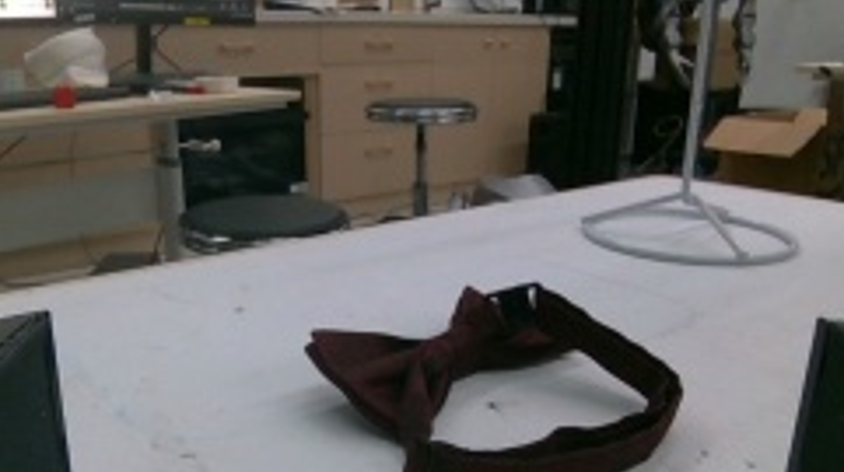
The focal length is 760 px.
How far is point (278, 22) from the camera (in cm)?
270.5
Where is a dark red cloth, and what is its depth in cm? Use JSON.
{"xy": [516, 326], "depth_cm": 31.6}
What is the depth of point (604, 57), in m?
1.776
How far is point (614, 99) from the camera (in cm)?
177.1
